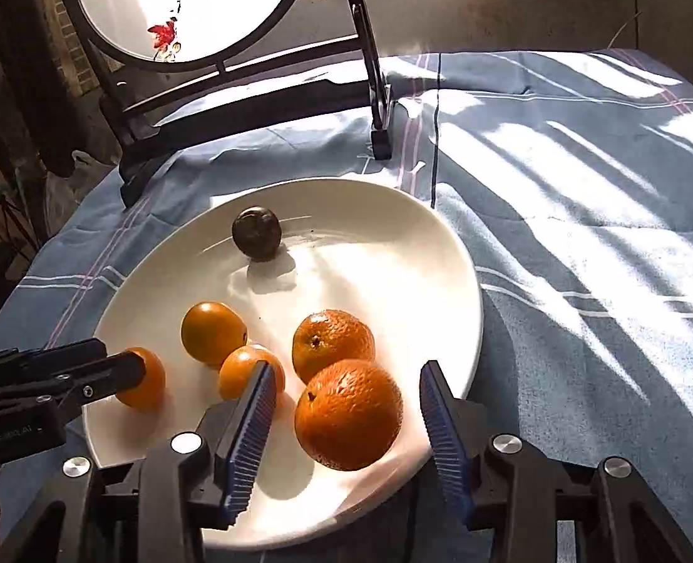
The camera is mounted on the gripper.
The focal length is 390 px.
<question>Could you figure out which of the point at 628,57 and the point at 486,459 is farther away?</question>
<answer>the point at 628,57</answer>
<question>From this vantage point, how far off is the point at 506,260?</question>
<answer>23.8 cm</answer>
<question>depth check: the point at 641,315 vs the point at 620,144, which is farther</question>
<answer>the point at 620,144</answer>
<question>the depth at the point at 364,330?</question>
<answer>18.9 cm</answer>
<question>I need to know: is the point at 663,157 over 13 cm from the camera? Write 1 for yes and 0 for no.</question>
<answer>1</answer>
